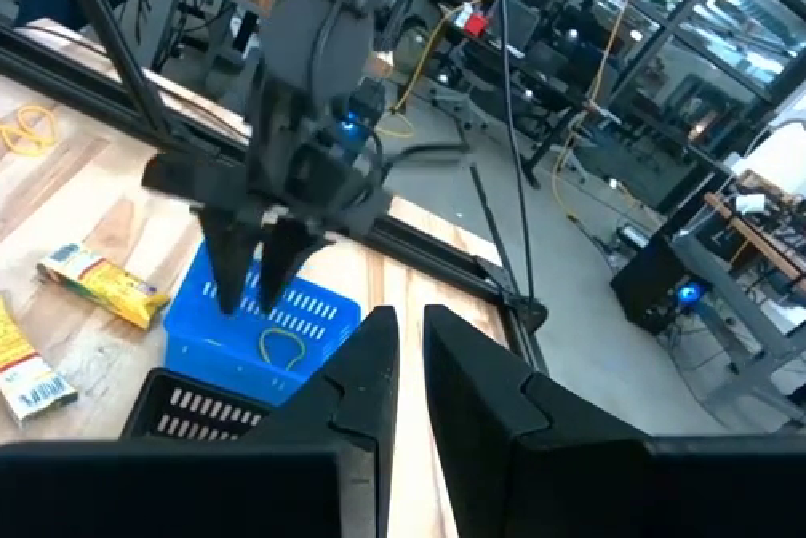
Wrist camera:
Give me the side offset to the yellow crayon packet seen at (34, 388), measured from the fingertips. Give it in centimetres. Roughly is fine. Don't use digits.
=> Twenty-two centimetres left
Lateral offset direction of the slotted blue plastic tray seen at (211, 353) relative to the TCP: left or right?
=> Left
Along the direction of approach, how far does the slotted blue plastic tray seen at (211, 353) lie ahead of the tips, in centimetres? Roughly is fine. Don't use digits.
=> Twenty-two centimetres
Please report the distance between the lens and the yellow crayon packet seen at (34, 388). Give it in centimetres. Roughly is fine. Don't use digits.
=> Thirty-one centimetres
